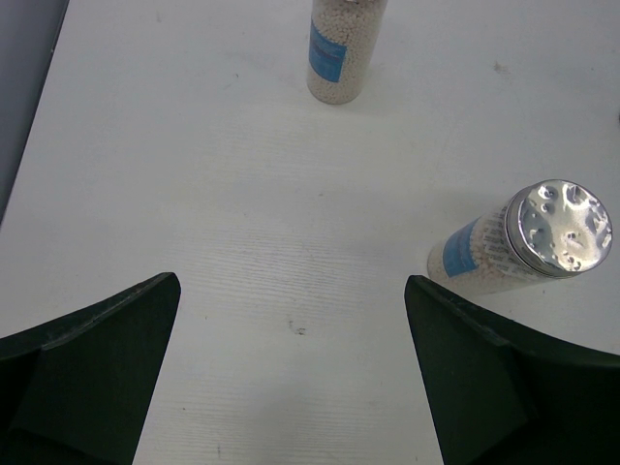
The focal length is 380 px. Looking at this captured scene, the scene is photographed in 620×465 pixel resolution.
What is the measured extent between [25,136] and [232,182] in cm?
23.1

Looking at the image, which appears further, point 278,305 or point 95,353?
point 278,305

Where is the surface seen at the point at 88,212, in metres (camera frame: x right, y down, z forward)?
(-0.204, -0.024, 0.352)

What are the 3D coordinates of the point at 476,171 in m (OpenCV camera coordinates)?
(0.171, -0.067, 0.378)

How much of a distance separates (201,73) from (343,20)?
0.175 m

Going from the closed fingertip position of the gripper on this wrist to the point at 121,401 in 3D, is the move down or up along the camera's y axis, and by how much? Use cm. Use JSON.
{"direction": "down", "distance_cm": 2.8}

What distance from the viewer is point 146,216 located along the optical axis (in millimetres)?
353

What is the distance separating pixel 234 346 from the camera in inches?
12.95

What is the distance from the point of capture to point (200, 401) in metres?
0.317

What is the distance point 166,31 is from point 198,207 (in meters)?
0.205

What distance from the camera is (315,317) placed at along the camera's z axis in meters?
0.337

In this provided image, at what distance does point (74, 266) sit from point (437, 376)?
13.24 inches

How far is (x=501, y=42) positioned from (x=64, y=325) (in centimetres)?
49.2

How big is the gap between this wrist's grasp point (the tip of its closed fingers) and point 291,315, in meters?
0.195

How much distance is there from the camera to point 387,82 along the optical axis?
399 mm

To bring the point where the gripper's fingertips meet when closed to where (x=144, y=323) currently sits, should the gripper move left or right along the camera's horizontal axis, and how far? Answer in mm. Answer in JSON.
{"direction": "left", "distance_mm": 45}

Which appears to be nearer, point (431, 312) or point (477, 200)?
point (431, 312)

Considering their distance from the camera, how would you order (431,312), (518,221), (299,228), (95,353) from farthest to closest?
(299,228) → (518,221) → (431,312) → (95,353)

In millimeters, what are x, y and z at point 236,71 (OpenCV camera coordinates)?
(-73, -175, 395)

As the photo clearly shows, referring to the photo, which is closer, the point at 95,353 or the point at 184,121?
the point at 95,353

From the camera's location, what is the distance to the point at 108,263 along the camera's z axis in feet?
1.122

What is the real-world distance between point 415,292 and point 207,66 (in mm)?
354

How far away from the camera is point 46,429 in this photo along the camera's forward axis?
74 mm

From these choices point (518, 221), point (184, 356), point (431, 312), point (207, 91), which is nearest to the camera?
point (431, 312)

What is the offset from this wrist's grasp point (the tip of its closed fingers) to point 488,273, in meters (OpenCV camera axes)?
(0.131, 0.007, 0.109)

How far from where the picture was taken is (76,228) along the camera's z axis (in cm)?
34.8

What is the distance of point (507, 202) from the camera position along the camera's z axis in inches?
9.07
